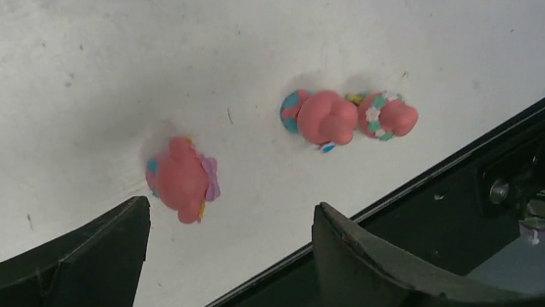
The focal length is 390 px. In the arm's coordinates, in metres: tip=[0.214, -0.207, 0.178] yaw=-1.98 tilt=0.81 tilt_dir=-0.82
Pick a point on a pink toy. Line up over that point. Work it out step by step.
Pink toy: at (181, 177)
Where the gripper would land: (169, 163)
Error right in the image ≈ 0.005 m
Error up in the image ≈ -0.007 m
Image right, in the arm's axes = (cos(yaw), sin(yaw)) = (cos(-1.98), sin(-1.98)) = (-0.398, -0.917)
Image up, in the arm's axes = (-sin(yaw), cos(yaw)) = (0.917, -0.398)
Move = error right · image right + error up · image up = 0.005 · (-0.398, -0.917) + (-0.007) · (0.917, -0.398) = (-0.008, -0.002) m
New position = tip + move = (0.214, -0.207) + (-0.008, -0.002) = (0.206, -0.209) m
Length of the move = √((-0.008)² + (-0.002)²) = 0.008 m
Lined up before moving (within 0.02 m)? 0.008 < 0.02, so yes
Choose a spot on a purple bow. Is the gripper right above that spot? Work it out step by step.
Purple bow: at (210, 164)
Where the gripper would land: (169, 163)
Error right in the image ≈ 0.027 m
Error up in the image ≈ -0.001 m
Image right, in the arm's axes = (cos(yaw), sin(yaw)) = (cos(-1.98), sin(-1.98)) = (-0.398, -0.917)
Image up, in the arm's axes = (-sin(yaw), cos(yaw)) = (0.917, -0.398)
Move = error right · image right + error up · image up = 0.027 · (-0.398, -0.917) + (-0.001) · (0.917, -0.398) = (-0.012, -0.024) m
New position = tip + move = (0.214, -0.207) + (-0.012, -0.024) = (0.202, -0.231) m
Length of the move = √((-0.012)² + (-0.024)²) = 0.027 m
Lined up (within 0.02 m)? 0.027 ≥ 0.02, so no
